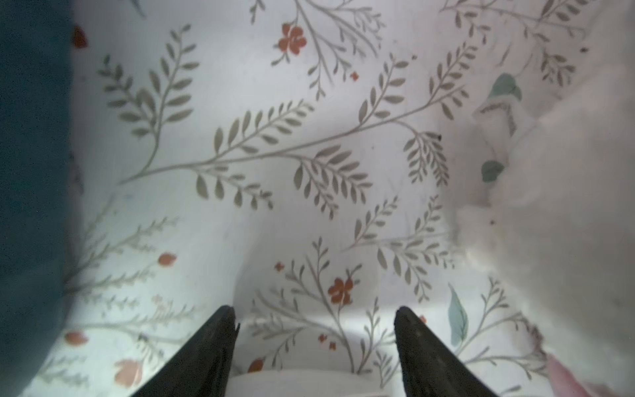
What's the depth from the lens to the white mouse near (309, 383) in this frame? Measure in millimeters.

110

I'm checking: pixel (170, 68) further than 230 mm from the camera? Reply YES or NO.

NO

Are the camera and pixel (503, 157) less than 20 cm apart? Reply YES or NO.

YES

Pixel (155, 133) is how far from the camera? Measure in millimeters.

94

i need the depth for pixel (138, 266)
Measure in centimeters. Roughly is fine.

9

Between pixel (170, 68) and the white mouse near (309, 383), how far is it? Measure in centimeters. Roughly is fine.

15

